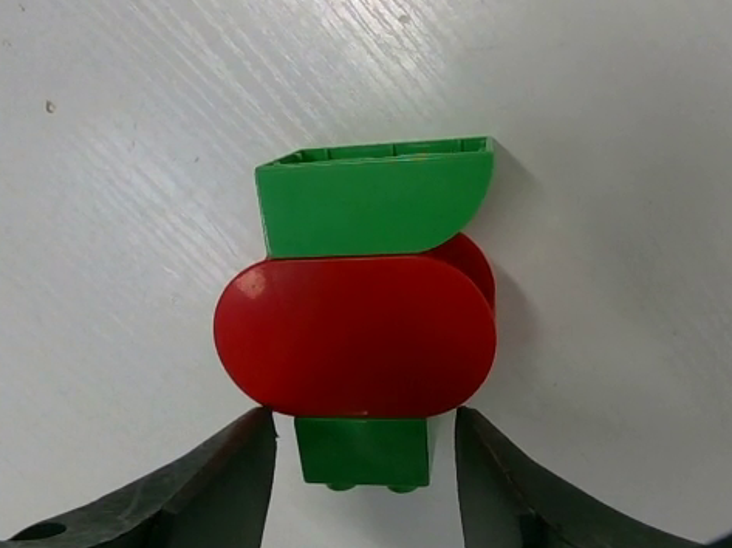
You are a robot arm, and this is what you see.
How far am I from the green lego at 389,198, measured at the fingertips?

0.059m

